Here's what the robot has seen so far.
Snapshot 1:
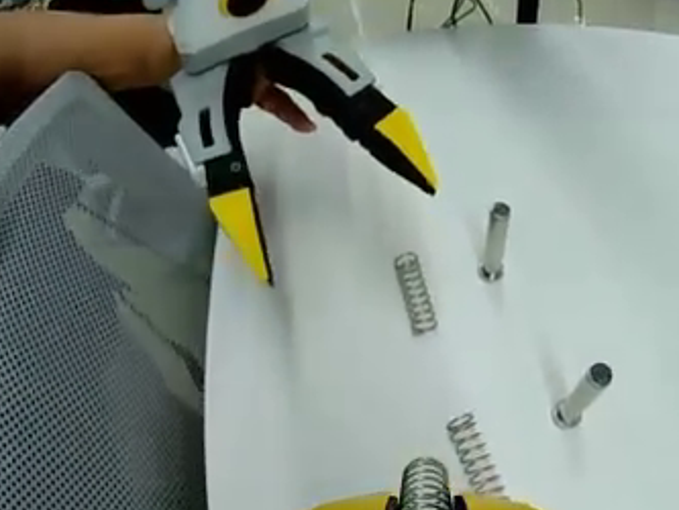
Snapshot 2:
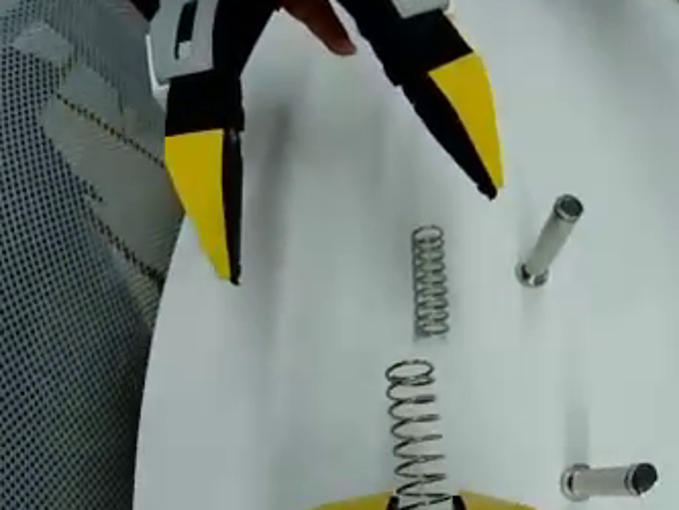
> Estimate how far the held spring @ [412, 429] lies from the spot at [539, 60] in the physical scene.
28.2 centimeters
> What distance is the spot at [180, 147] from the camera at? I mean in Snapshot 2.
12.7 centimeters
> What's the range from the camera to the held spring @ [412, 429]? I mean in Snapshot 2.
16.7 centimeters
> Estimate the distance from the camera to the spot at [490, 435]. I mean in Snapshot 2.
16.1 centimeters
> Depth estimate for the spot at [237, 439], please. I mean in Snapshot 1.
22.8 centimeters
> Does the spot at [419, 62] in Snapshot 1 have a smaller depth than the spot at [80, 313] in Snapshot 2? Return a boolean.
false
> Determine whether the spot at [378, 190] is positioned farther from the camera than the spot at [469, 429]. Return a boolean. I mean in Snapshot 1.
true
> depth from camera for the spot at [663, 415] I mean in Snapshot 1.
17.7 centimeters
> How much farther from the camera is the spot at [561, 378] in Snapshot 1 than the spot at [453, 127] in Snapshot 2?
7.3 centimeters
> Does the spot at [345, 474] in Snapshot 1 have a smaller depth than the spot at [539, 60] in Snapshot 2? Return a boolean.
true
